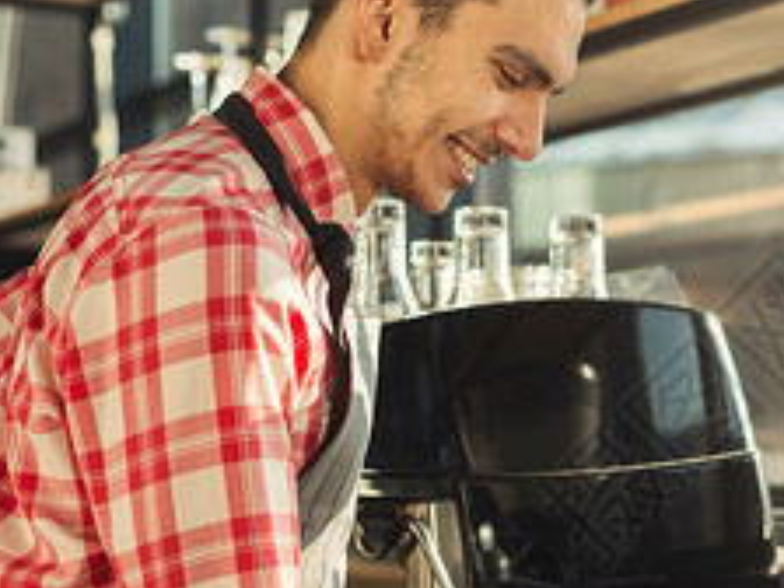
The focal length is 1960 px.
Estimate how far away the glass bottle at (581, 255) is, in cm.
186.0
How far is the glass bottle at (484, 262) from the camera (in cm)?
188.9
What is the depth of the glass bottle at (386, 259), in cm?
193.0
